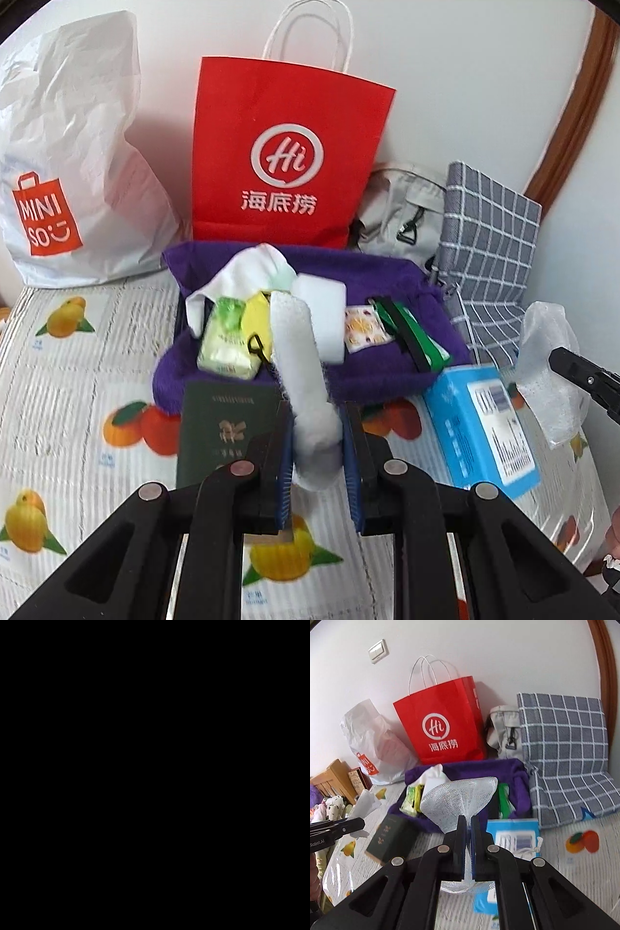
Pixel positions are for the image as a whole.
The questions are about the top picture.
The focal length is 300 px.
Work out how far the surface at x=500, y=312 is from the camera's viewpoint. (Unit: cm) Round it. Roughly 47 centimetres from the viewpoint.
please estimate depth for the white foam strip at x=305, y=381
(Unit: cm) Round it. Somewhere near 12 centimetres.
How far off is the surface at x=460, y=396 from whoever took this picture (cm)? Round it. Looks like 27 centimetres.
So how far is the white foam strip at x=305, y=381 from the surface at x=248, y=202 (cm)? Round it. I'd say 31 centimetres.
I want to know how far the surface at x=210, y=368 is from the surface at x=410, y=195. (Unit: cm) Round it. They're about 37 centimetres apart.
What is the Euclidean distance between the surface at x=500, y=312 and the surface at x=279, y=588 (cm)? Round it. approx 53 centimetres
